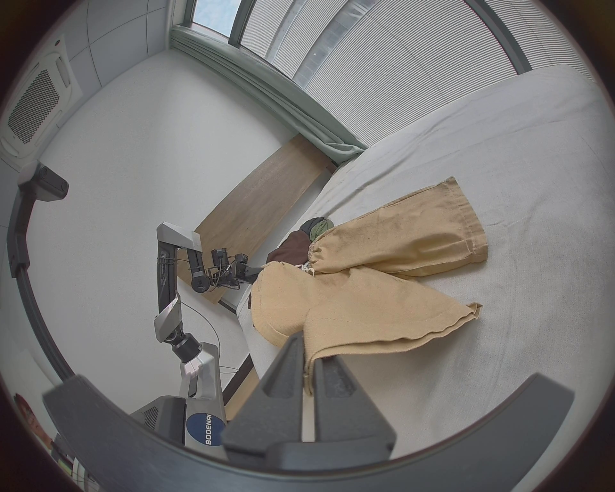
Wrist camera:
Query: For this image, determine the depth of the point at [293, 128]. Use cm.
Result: 123.1 centimeters
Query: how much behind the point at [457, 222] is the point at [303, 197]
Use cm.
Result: 107.1 centimeters
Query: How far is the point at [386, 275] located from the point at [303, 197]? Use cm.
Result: 112.1 centimeters
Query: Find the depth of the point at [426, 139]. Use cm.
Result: 49.6 centimeters
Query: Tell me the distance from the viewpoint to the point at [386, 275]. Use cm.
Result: 26.4 centimeters
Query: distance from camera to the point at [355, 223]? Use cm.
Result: 45.8 centimeters
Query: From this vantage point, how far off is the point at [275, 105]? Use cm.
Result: 107.9 centimeters
